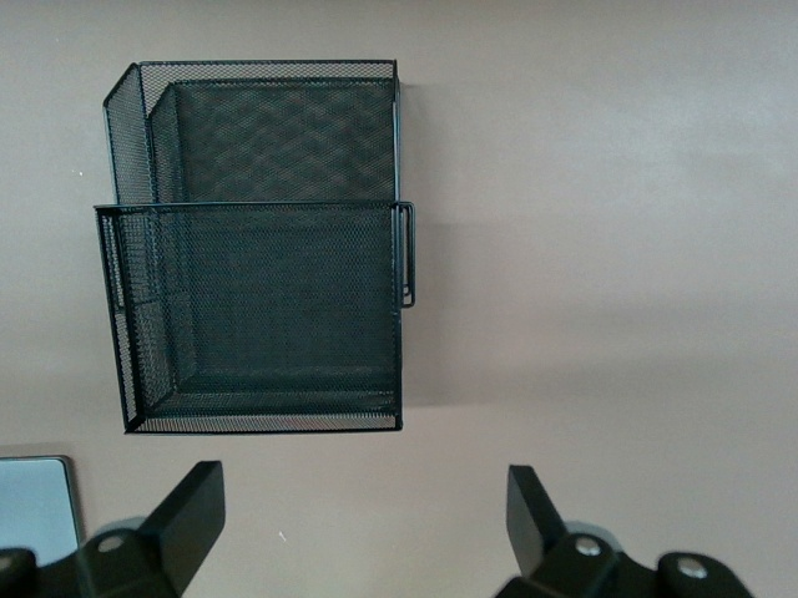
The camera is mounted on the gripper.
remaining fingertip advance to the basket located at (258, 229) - 387mm
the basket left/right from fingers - left: 145mm
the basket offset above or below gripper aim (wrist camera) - up: 95mm
